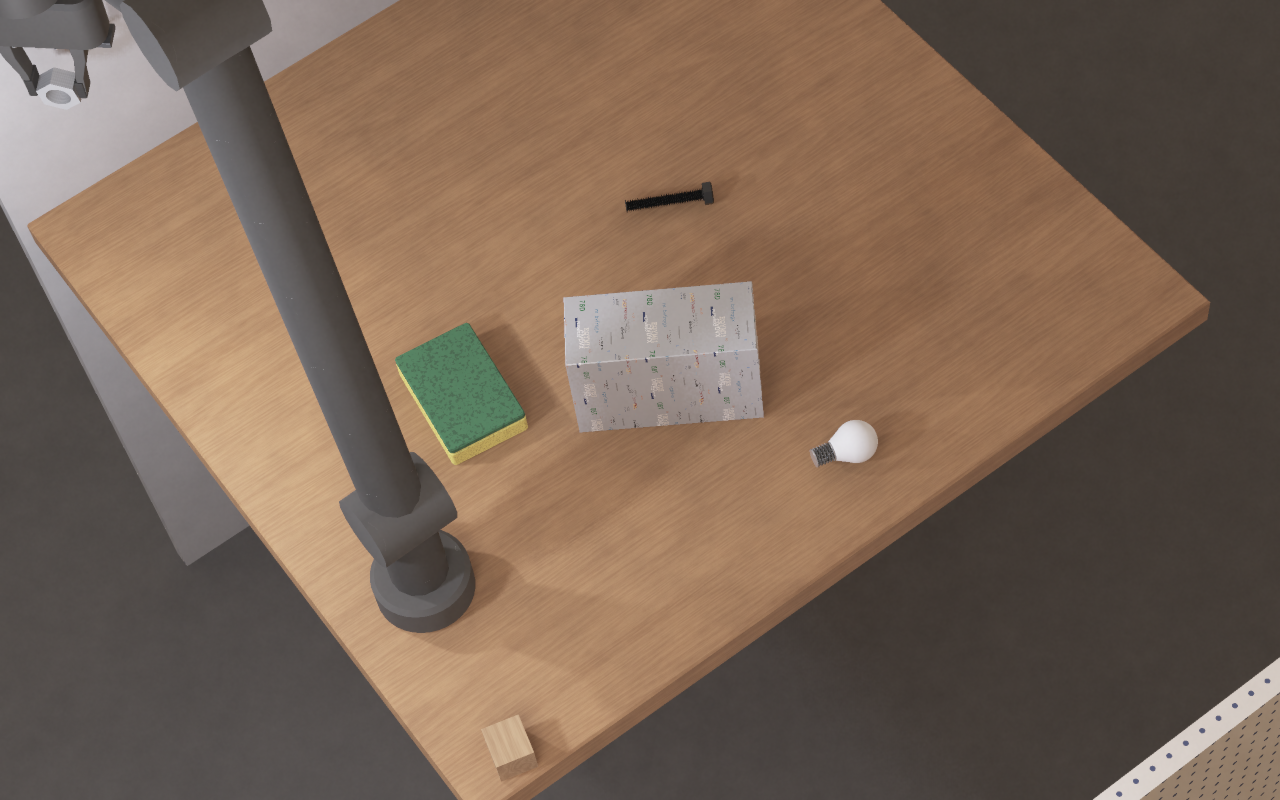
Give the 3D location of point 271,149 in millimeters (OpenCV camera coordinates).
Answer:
(-232, -158, 1597)

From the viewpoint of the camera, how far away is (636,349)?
202.9cm

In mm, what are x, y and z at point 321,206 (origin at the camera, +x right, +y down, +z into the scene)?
(-285, -173, 2267)

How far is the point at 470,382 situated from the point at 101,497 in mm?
898

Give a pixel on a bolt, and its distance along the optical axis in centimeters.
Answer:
(673, 198), 221.9 centimeters

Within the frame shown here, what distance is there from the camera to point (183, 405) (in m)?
2.166

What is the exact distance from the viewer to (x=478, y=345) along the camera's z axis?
7.023ft

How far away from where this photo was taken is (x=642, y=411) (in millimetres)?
2091

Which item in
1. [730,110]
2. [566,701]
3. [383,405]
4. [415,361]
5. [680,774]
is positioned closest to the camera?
[383,405]

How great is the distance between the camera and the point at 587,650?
6.583ft

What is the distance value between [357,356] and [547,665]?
14.09 inches

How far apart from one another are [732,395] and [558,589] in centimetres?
21.4

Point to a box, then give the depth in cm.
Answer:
(663, 356), 202.3 cm

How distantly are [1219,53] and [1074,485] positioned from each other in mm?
635

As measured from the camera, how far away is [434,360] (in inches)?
84.11

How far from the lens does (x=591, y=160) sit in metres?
2.267

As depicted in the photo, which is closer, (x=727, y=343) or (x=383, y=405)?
(x=383, y=405)

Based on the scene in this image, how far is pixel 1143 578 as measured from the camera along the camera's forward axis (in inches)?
106.42

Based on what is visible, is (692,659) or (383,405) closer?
(383,405)
